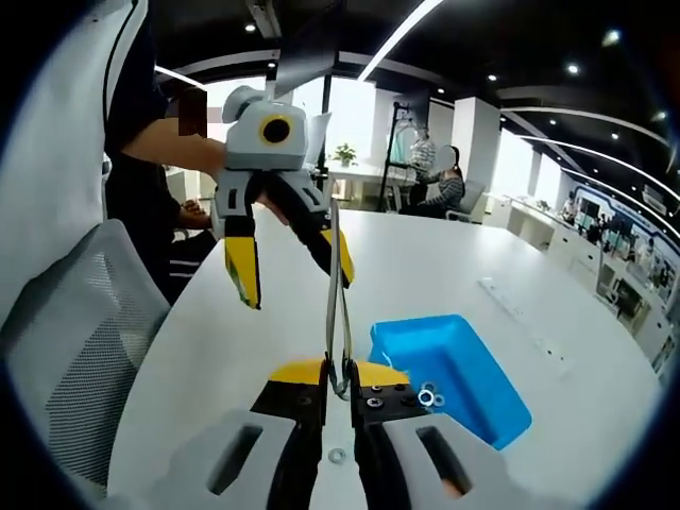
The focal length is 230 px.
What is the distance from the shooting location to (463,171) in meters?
3.471

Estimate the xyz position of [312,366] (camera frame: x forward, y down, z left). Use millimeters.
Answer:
(96, 50, 13)

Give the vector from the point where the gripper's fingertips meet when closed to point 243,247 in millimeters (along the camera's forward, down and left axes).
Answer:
(15, -70, 69)

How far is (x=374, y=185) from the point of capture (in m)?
2.678

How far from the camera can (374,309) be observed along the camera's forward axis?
32.3 cm

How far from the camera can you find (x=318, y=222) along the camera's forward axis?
0.185m

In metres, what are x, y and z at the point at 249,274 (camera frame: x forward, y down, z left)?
(0.133, 0.009, 0.058)

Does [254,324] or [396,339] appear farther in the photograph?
[254,324]

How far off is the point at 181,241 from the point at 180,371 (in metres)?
0.715

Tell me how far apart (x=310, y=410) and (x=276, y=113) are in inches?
7.81

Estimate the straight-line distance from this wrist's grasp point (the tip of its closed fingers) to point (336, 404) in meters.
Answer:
0.099

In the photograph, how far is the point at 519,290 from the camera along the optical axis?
0.401 metres

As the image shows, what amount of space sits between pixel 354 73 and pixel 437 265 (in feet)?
14.550

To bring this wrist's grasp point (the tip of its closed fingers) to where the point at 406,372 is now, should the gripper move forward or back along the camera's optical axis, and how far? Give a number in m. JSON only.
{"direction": "forward", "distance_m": 0.097}

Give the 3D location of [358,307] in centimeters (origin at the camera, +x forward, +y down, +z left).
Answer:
(32.5, 7.0, -2.5)

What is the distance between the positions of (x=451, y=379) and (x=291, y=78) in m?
1.155

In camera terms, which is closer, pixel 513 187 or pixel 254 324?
pixel 254 324

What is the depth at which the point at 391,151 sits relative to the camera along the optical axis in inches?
69.96

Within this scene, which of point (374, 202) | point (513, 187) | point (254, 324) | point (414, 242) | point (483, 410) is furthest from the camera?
point (513, 187)

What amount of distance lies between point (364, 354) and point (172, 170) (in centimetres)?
360.6

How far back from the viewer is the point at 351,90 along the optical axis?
3.397 m

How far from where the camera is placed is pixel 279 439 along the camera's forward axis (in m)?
0.045

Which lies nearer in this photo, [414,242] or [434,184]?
[414,242]

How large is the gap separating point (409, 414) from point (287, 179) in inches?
7.93

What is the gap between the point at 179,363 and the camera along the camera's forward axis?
0.611ft

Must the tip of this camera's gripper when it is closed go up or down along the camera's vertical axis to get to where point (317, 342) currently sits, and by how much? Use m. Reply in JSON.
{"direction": "down", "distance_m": 0.038}

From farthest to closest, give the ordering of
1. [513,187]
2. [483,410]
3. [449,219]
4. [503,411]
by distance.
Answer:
1. [513,187]
2. [449,219]
3. [483,410]
4. [503,411]
